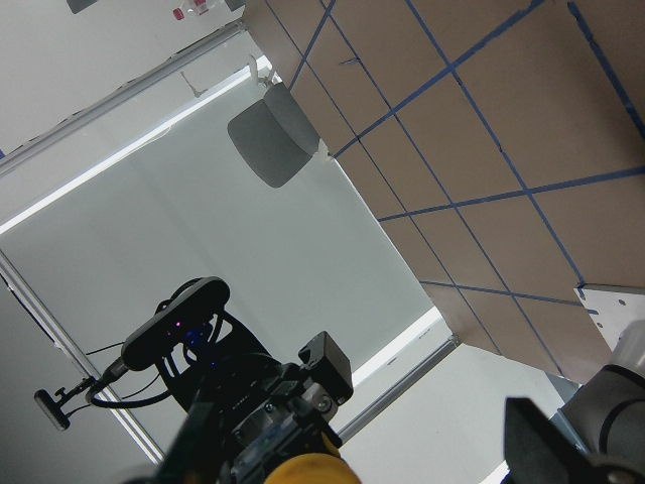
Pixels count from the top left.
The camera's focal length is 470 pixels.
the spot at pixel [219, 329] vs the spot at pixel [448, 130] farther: The spot at pixel [448, 130].
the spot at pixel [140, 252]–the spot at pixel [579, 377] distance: 85.0 in.
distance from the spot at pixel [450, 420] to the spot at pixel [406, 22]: 103.5 in.
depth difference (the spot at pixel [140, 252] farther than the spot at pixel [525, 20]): 76.1 in.
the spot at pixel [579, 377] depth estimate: 40.2 in.
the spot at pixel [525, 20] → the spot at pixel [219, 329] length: 20.5 in.
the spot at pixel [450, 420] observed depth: 112.8 in.
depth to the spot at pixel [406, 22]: 30.3 in.
